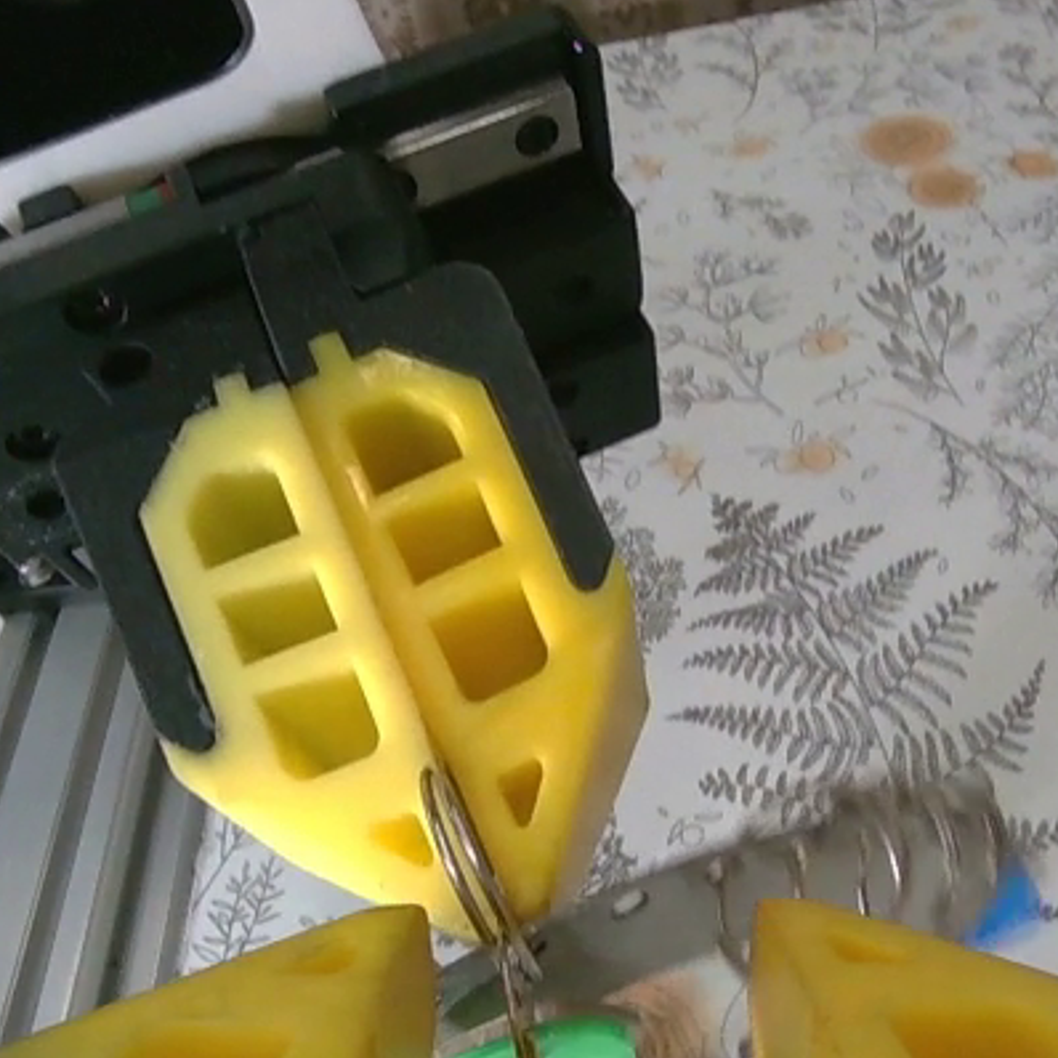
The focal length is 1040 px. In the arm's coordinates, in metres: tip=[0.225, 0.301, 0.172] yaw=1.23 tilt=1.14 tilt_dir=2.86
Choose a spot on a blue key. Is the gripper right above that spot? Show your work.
Blue key: pixel (1003, 907)
Going straight down, the gripper lands: below the image
Offset right in the image ≈ 0.078 m
Offset up in the image ≈ 0.059 m
Image right, in the arm's axes = (cos(yaw), sin(yaw)) = (cos(1.23), sin(1.23)) = (0.334, 0.942)
Image up, in the arm's axes = (-sin(yaw), cos(yaw)) = (-0.942, 0.334)
Move = offset right · image right + offset up · image up = 0.078 · (0.334, 0.942) + 0.059 · (-0.942, 0.334) = (-0.030, 0.093) m
Target = tip + move = (0.225, 0.301) + (-0.030, 0.093) = (0.195, 0.394) m
Length of the move = √((-0.030)² + 0.093²) = 0.098 m
Lined up (within 0.02 m)? 0.098 ≥ 0.02, so no
